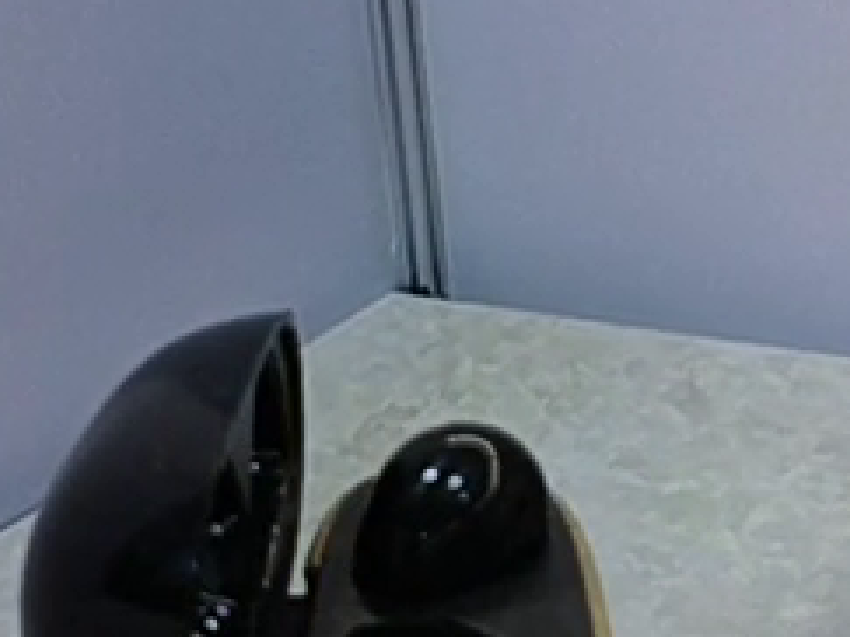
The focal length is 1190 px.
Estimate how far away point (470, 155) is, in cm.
100.5
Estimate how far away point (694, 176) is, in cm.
89.1
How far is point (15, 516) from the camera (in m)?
0.710
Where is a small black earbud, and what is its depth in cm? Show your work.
Pixel: (459, 505)
Edges: (357, 534), (543, 487)
Apparent size = sqrt((543 - 357)^2 + (534 - 487)^2) = 192 px
True size ≈ 1.6 cm
Depth = focal length * true size / apparent size = 1190 * 1.6 / 192 = 9.9 cm
